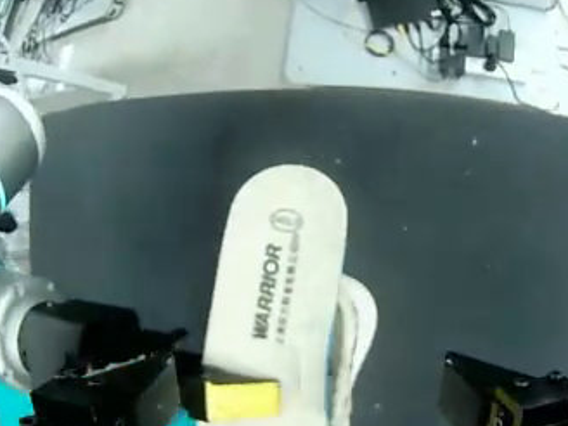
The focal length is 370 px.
Distance of the spot at pixel <305, 58> from camera < 2 m?
[a] Yes
[b] No
Answer:
[a] Yes
How far away does the spot at pixel <129, 342> sit from the point where this was shot?
[a] 0.112 m
[b] 0.213 m
[c] 0.773 m
[d] 0.405 m
Answer:
[b] 0.213 m
Looking at this photo, what's the depth of the spot at pixel <12, 374>?
[a] 0.093 m
[b] 0.198 m
Answer:
[b] 0.198 m
Does the camera see the spot at pixel <148, 44> from a shorter distance than the spot at pixel <16, 73>?
[a] Yes
[b] No
Answer:
[b] No
